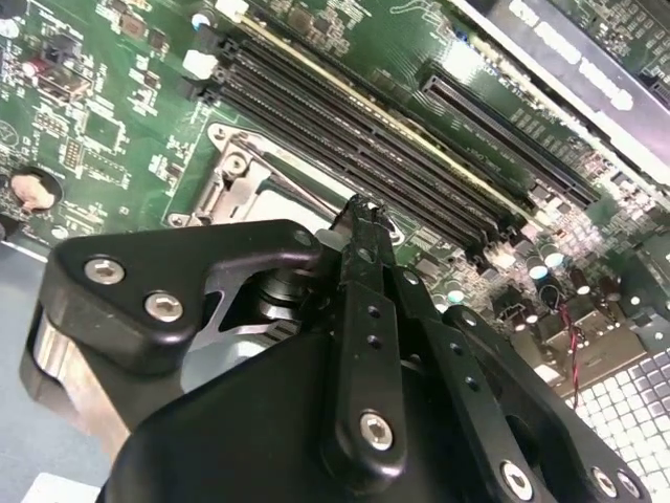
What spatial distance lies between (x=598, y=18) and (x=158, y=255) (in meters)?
0.157

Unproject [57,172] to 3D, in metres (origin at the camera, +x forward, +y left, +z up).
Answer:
(0.199, 0.133, 0.037)

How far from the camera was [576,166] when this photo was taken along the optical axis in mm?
172

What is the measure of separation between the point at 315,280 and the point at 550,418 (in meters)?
0.062

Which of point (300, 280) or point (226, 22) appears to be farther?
point (226, 22)

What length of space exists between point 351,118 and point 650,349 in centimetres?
16.9

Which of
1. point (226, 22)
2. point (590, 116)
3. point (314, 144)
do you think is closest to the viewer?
point (590, 116)

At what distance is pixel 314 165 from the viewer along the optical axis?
0.603 ft

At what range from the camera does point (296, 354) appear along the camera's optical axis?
0.079 metres

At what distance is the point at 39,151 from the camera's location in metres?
0.193

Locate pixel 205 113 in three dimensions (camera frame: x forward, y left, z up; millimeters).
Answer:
(174, 53, 57)

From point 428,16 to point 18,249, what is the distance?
233mm

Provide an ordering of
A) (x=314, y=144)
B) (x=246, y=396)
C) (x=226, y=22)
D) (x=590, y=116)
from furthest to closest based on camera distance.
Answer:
(x=314, y=144) > (x=226, y=22) > (x=590, y=116) > (x=246, y=396)

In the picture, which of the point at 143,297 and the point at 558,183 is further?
the point at 558,183

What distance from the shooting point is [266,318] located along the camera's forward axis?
107 mm

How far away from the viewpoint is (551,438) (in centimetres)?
8.6

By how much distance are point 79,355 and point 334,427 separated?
0.043 metres

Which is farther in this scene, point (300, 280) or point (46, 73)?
point (46, 73)

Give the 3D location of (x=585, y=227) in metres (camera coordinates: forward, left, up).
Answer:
(0.191, -0.117, 0.010)

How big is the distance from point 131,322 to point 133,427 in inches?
0.61

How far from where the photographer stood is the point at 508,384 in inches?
3.89

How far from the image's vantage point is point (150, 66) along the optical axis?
16.4 cm

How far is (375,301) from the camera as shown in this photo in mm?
95
